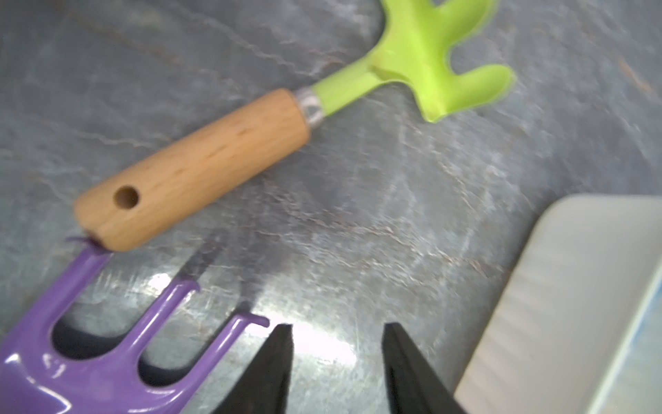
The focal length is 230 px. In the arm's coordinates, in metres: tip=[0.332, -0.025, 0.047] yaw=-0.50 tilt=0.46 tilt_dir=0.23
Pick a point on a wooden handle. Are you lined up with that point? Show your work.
Wooden handle: pixel (146, 199)
Spot straight below the gripper: (312, 292)
Error right in the picture ≈ -0.061 m
Error up in the picture ≈ 0.055 m
Picture right, in the arm's axes = (cos(yaw), sin(yaw)) = (cos(-0.50), sin(-0.50)) = (0.878, -0.479)
Picture up, in the arm's axes = (-sin(yaw), cos(yaw)) = (0.479, 0.878)
Move = error right × picture right + error up × picture up = -0.061 × (0.878, -0.479) + 0.055 × (0.479, 0.878) = (-0.027, 0.078) m
New position = tip + move = (0.332, -0.025) + (-0.027, 0.078) = (0.305, 0.053) m
Length of the move = √((-0.027)² + 0.078²) = 0.083 m
Lined up (within 0.02 m)? 0.083 ≥ 0.02, so no
